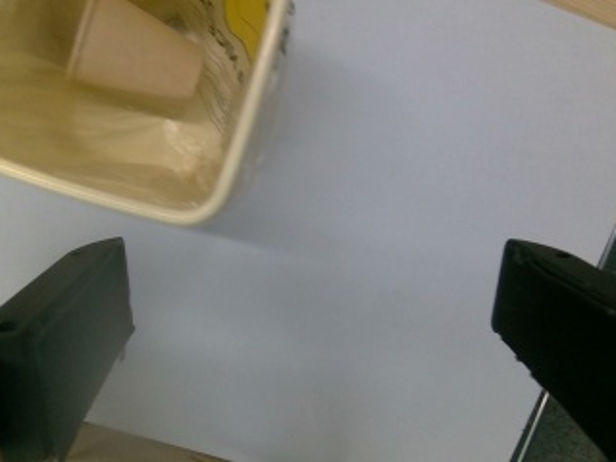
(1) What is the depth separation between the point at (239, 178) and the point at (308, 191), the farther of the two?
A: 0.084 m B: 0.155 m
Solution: B
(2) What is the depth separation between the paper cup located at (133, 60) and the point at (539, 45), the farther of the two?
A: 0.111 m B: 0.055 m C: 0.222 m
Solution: A
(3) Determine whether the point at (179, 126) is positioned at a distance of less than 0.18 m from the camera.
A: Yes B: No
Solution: B
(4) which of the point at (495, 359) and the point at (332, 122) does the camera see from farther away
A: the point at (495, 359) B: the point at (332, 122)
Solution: A
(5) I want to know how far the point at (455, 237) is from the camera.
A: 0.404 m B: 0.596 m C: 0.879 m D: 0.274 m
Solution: A
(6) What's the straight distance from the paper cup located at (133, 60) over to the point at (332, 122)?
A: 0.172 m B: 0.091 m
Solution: A
